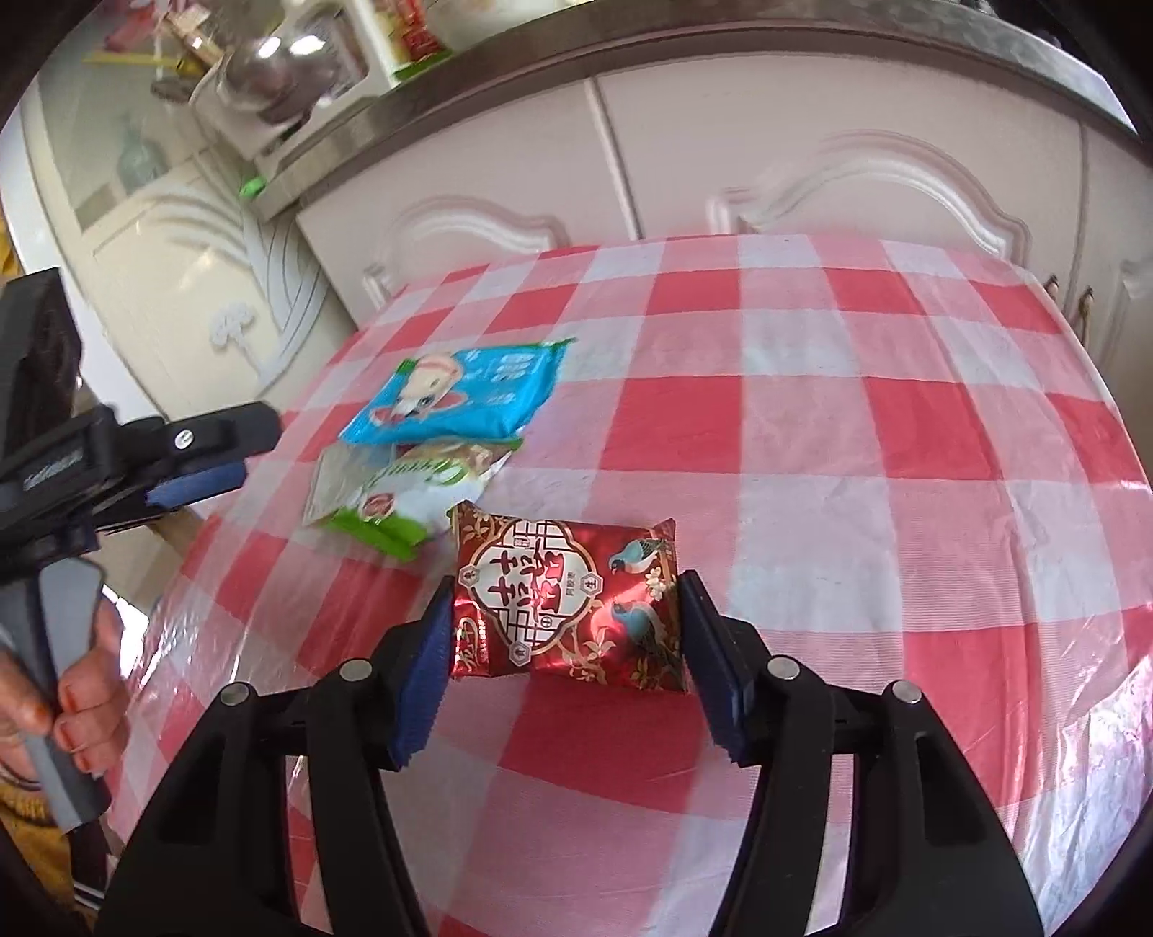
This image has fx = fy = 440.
### need distance the red snack packet at <578, 600> to the cloth at <891, 460>
a. 2.6 centimeters
b. 5.7 centimeters
c. 12.2 centimeters
c

### So how long's the red snack packet at <578, 600>?
a. 5.7 centimeters
b. 3.1 centimeters
a

### How far into the scene is the cloth at <891, 460>, counting from the camera?
a. 22.8 centimeters
b. 13.0 centimeters
c. 39.9 centimeters
b

### What's the range from the camera to the green packet at <394, 505>?
a. 3.4 centimeters
b. 7.2 centimeters
c. 15.3 centimeters
d. 1.6 centimeters
c

